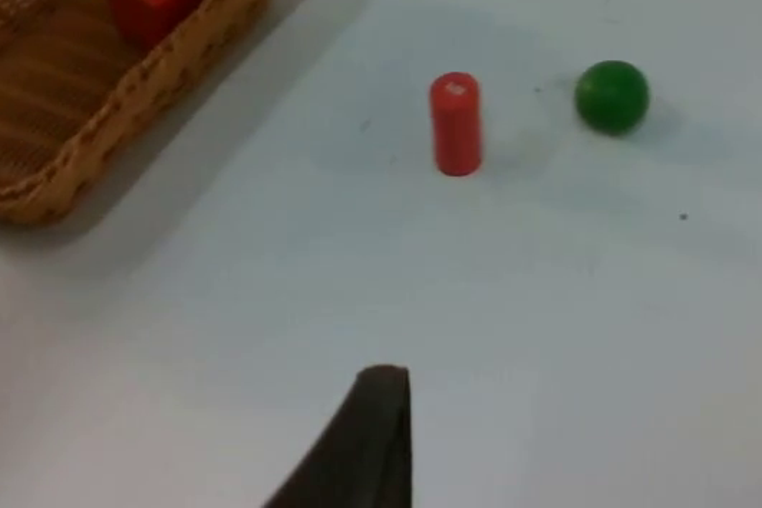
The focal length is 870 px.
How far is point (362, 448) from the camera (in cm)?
9.0
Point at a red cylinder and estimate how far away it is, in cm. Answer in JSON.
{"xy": [452, 95], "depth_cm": 48.3}
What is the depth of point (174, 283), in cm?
48.7
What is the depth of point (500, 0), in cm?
63.4
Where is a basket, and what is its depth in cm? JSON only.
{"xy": [72, 92], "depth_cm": 57.5}
